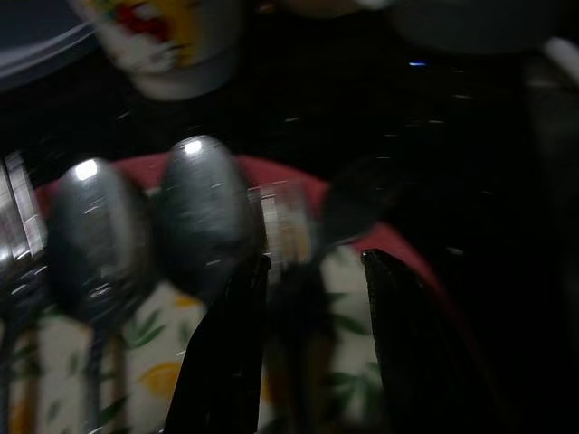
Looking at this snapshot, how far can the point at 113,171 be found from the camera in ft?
0.467

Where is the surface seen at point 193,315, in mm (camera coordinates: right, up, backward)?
(-33, -35, -121)

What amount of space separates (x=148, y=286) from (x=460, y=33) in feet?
0.720

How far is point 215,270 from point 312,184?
0.161ft

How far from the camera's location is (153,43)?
19.0 centimetres

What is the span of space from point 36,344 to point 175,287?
0.159ft

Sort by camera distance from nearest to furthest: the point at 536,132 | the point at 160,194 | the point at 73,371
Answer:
the point at 73,371, the point at 160,194, the point at 536,132

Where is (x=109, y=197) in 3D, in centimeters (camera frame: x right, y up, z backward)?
(-6.7, 0.4, -13.4)

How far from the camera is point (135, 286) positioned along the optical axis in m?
0.124

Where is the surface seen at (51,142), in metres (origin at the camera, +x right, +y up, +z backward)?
(-0.139, 0.038, -0.210)

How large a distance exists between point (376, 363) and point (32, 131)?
9.09 inches

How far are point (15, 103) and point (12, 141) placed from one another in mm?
42

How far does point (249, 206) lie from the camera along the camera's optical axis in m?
0.131

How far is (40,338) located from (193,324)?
5.2cm

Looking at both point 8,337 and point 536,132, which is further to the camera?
point 536,132

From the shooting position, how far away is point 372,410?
0.324 ft

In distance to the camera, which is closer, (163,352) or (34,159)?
(163,352)

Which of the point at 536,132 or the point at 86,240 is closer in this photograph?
the point at 86,240

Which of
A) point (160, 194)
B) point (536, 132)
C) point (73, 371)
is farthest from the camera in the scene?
point (536, 132)

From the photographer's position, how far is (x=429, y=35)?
234mm

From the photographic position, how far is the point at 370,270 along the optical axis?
113 mm

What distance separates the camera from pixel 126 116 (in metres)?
0.219

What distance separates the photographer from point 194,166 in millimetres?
136
